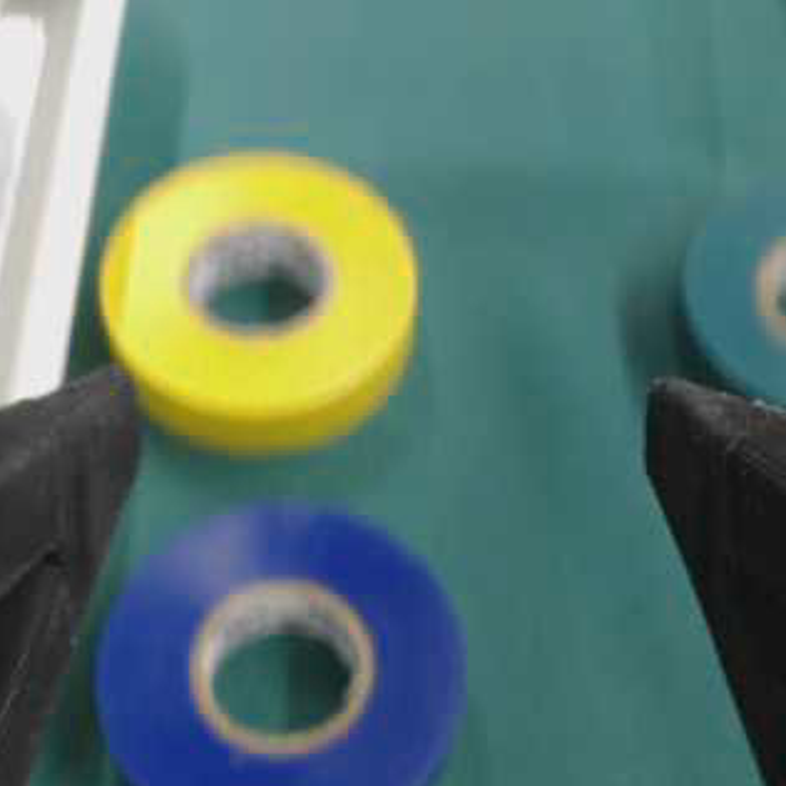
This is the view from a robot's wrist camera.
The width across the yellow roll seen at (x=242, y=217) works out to 7.3 centimetres.
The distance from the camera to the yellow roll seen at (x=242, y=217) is 38.4 centimetres.
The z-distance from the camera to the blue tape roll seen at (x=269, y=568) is 33.4 centimetres.
